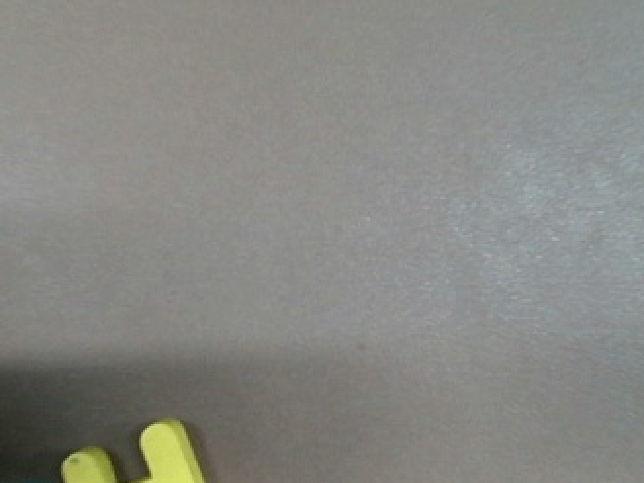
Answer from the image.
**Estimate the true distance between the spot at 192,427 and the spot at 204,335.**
It comes to 2.3 centimeters.

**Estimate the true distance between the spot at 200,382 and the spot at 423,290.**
It comes to 5.8 centimeters.

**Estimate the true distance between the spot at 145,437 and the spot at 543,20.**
It comes to 13.5 centimeters.

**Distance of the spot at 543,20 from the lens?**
Roughly 18.8 centimeters from the viewpoint.

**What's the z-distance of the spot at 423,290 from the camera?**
The spot at 423,290 sits about 18.2 centimeters away.

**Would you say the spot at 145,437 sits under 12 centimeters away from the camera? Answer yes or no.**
no

